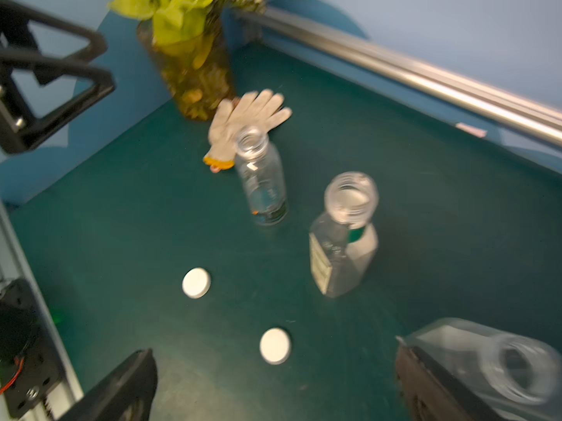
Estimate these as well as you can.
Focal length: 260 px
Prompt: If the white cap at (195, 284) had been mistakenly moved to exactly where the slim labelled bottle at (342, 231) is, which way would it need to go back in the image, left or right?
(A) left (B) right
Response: A

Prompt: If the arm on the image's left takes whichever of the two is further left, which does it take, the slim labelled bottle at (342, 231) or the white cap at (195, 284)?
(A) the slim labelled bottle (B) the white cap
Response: B

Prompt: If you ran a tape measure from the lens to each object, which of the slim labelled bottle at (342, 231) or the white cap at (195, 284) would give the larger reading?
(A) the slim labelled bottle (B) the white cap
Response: B

